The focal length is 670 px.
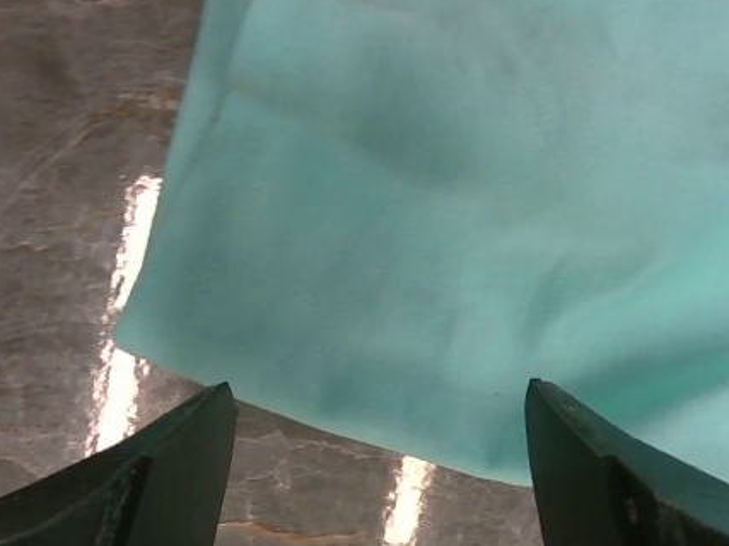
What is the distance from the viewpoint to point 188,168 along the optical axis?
174mm

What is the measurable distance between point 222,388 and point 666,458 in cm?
9.1

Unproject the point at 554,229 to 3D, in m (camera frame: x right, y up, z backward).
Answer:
(0.053, 0.012, -0.188)

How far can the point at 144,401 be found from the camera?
0.590 ft

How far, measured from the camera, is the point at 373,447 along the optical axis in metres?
0.190

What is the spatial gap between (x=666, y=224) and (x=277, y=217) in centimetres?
11.2

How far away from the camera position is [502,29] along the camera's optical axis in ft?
0.591

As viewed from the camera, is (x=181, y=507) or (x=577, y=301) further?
(x=577, y=301)

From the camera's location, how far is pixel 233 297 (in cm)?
17.9

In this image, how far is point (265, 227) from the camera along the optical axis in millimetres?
178

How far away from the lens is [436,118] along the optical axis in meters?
0.181

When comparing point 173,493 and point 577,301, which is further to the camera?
point 577,301

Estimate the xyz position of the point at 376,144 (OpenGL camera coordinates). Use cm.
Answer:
(0.3, 3.4, -17.9)

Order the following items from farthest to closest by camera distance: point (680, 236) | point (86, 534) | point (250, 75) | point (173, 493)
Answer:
point (680, 236), point (250, 75), point (173, 493), point (86, 534)

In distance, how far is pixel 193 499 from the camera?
0.117 m

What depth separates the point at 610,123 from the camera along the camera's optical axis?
187 millimetres

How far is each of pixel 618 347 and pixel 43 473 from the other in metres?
0.166

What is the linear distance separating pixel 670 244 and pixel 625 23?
0.063m

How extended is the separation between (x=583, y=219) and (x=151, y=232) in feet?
0.386

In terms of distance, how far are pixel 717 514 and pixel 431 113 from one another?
13.0 cm

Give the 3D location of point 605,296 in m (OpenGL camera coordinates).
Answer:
(0.070, -0.007, -0.193)

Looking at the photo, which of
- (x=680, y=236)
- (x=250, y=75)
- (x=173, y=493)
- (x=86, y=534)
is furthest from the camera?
(x=680, y=236)

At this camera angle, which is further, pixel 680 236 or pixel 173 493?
pixel 680 236
